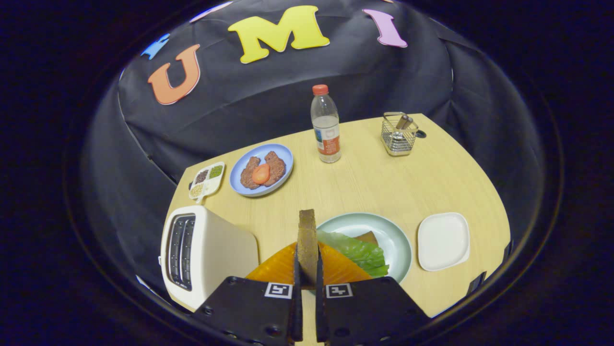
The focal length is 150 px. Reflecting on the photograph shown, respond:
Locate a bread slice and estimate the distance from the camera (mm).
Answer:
[368,236], 246 mm

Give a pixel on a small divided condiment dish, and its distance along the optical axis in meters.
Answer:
[207, 179], 0.436 meters

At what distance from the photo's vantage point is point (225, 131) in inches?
23.44

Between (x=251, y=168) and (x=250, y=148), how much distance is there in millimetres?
182

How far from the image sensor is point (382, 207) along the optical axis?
298 millimetres

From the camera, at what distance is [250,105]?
544mm

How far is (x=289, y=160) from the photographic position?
0.429 m

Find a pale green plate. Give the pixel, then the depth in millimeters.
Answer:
(393, 235), 243 millimeters

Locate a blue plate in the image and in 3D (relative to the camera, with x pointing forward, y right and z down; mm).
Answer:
[283, 154], at (458, -84, -76)

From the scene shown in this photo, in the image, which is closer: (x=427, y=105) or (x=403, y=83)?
(x=403, y=83)

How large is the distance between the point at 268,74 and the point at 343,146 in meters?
0.443

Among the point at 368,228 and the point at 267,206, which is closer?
the point at 368,228

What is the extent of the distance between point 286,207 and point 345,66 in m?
0.645

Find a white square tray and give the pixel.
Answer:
[442,240]

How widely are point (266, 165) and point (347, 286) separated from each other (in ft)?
1.302

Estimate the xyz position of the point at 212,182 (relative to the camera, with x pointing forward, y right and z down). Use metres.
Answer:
(0.424, -0.318, 0.024)

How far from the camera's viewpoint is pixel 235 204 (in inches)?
14.45

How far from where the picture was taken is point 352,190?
0.347 meters

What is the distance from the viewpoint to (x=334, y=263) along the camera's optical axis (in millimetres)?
97

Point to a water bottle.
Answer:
[326,124]

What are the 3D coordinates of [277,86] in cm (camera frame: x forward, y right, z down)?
(51.0, -13.9, -41.0)

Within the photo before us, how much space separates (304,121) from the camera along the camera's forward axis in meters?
0.654
